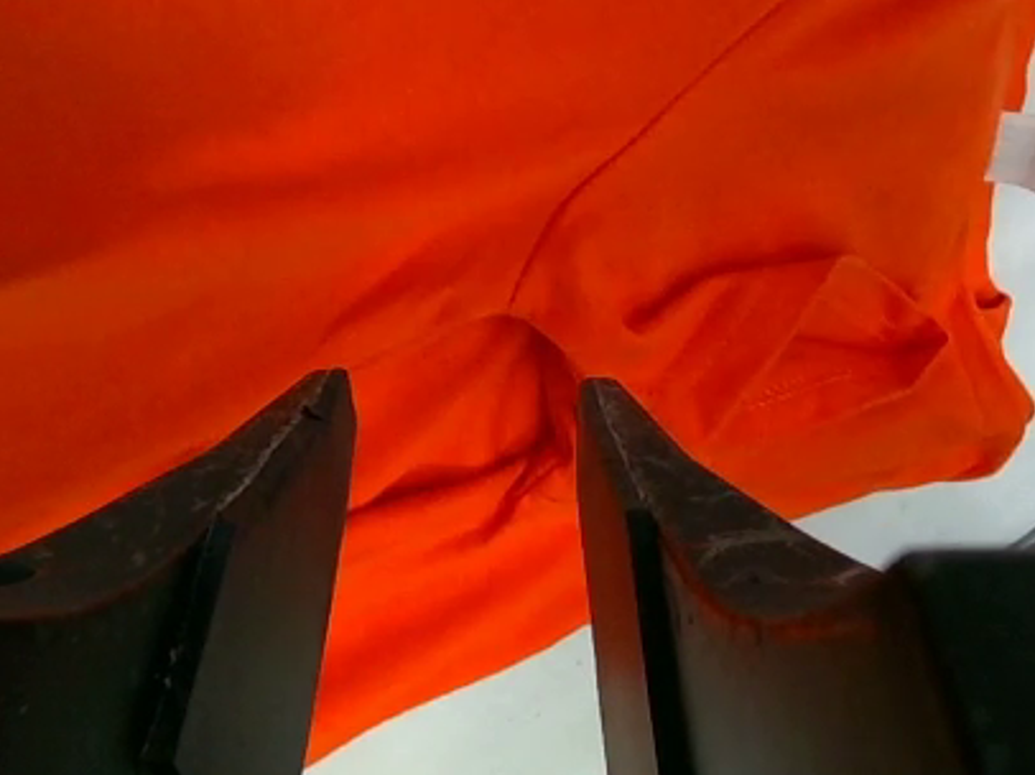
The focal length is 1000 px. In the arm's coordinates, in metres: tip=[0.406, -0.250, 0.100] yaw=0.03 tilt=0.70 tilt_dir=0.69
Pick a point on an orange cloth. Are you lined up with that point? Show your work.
Orange cloth: at (620, 85)
Where the gripper would land if it went straight down: (291, 249)
Offset right in the picture: about 0.081 m
Offset up in the picture: about 0.020 m
Picture right, in the arm's axes = (cos(yaw), sin(yaw)) = (cos(0.03), sin(0.03)) = (1.000, 0.030)
Picture up, in the arm's axes = (-sin(yaw), cos(yaw)) = (-0.030, 1.000)
Move = offset right * picture right + offset up * picture up = 0.081 * (1.000, 0.030) + 0.020 * (-0.030, 1.000) = (0.080, 0.022) m
New position = tip + move = (0.406, -0.250) + (0.080, 0.022) = (0.486, -0.228) m
Length of the move = sqrt(0.080^2 + 0.022^2) = 0.083 m
Lined up (within 0.02 m)? 0.083 >= 0.02, so no
